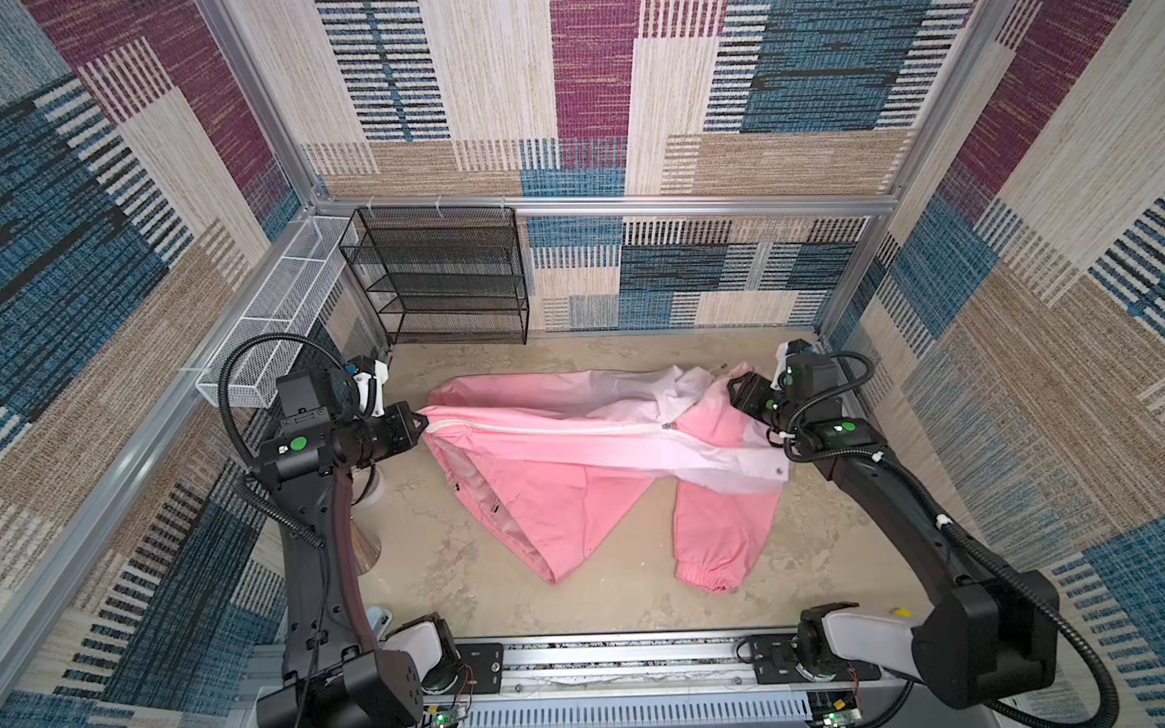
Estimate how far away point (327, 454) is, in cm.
46.8
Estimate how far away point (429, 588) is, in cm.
83.4
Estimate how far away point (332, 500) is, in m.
0.453
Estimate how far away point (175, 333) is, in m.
0.640
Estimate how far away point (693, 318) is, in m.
1.240
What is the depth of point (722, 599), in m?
0.810
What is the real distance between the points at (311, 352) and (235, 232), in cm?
27.4
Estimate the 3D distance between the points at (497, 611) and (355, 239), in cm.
77.7
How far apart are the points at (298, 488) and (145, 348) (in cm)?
35.5
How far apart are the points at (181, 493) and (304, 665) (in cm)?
44.2
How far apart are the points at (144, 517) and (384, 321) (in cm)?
70.4
